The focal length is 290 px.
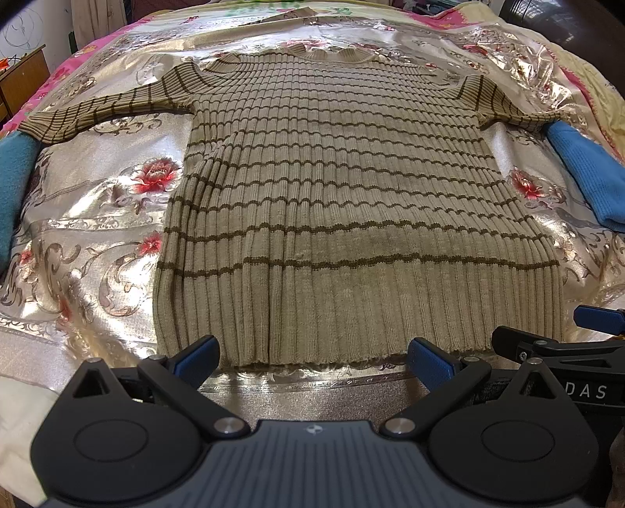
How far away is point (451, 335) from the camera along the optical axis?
0.163 metres

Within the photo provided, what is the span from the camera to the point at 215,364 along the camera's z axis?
0.130m

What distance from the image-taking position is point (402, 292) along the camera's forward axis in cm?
17.4

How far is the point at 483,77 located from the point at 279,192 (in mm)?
384

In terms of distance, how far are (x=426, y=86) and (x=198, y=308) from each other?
0.427 meters

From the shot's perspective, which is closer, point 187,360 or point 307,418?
point 187,360

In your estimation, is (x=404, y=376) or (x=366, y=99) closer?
(x=404, y=376)

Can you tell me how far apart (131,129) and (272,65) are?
0.228m

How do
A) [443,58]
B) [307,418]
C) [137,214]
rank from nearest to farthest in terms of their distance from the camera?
1. [307,418]
2. [137,214]
3. [443,58]

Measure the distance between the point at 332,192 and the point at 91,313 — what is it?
0.201m

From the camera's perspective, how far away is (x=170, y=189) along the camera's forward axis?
0.225 m

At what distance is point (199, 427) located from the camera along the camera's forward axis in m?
0.059

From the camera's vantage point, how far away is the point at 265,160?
0.240m

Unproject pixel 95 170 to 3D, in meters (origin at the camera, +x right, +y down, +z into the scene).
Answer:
(-0.229, -0.106, 0.227)

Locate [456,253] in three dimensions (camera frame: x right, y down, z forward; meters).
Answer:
(0.097, -0.013, 0.183)

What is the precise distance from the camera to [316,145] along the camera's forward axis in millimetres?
253

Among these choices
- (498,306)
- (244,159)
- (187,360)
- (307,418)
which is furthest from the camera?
(244,159)

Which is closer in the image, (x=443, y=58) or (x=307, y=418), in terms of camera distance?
(x=307, y=418)

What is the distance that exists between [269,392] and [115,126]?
1.173ft

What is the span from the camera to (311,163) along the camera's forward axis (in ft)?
0.784

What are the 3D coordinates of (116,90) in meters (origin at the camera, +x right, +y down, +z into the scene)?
(-0.315, -0.289, 0.315)

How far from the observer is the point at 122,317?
16.1 cm

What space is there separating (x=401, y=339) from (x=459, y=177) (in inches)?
7.29
